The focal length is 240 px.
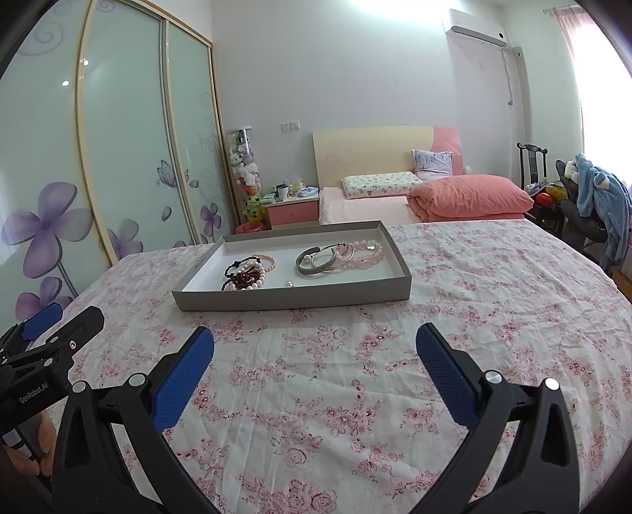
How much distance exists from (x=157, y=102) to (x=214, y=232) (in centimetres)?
116.0

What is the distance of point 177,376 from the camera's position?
0.070 metres

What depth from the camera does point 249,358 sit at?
0.235 meters

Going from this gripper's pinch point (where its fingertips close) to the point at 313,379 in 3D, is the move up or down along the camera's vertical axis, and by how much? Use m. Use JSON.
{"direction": "down", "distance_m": 0.076}

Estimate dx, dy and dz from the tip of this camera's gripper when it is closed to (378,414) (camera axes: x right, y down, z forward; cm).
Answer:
(4.9, 8.9, 3.2)

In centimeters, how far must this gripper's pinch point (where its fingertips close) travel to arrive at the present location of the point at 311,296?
15.9

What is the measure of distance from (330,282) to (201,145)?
1.924 m

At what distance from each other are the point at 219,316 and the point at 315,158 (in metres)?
2.133

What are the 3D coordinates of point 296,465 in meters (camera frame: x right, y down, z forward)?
(-0.014, 0.152, 0.128)

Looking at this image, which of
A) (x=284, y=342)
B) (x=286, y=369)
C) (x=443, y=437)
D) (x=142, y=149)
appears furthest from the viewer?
(x=142, y=149)

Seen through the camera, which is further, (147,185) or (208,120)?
(208,120)

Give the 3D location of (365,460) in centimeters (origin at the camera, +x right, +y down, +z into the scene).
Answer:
(3.6, 14.5, 12.6)

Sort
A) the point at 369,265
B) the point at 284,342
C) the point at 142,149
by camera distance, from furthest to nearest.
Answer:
the point at 142,149
the point at 369,265
the point at 284,342

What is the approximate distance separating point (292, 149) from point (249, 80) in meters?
0.870

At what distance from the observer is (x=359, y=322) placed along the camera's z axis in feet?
0.871

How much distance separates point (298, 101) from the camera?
1.944 metres

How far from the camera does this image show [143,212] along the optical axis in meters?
1.104

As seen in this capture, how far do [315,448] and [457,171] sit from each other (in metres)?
2.542

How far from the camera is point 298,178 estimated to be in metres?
2.172

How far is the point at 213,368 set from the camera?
0.729 feet

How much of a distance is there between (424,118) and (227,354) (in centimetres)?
252.6

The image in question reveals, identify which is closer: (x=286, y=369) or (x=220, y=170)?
(x=286, y=369)

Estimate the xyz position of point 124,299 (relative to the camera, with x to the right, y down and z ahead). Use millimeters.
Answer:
(-374, 83, 365)

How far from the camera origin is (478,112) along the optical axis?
1830 millimetres

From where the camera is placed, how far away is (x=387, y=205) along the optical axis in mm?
1612

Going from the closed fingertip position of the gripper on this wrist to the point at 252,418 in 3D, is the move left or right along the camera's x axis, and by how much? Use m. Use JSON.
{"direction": "left", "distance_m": 0.055}
